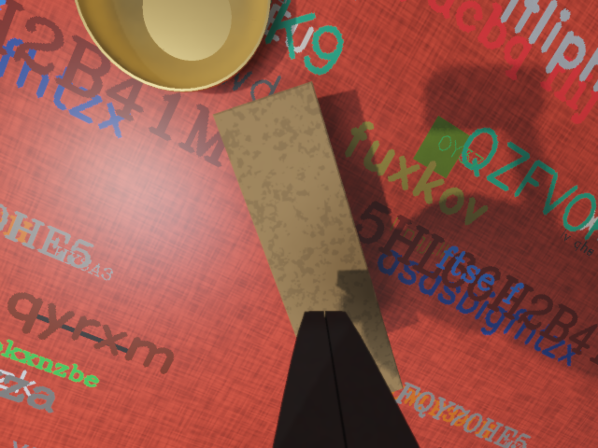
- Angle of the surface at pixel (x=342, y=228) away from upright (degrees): 90
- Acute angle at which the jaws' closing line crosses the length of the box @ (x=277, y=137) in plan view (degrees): 71
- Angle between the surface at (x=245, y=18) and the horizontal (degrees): 41
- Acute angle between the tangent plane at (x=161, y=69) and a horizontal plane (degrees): 44
